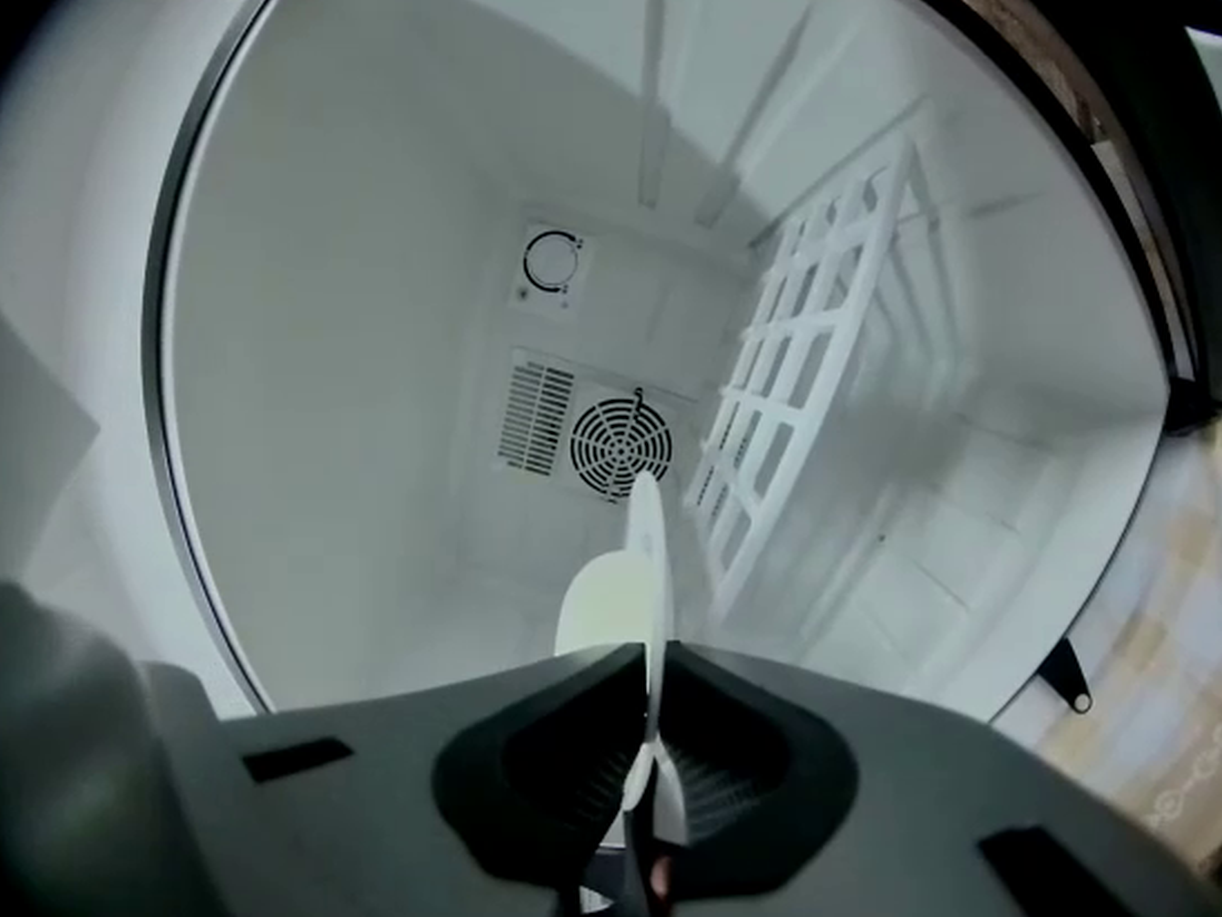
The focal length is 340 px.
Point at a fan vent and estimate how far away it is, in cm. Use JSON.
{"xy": [603, 447], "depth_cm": 25.9}
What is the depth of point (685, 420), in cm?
25.8
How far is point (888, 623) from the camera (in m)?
0.239
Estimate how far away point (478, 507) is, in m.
0.279
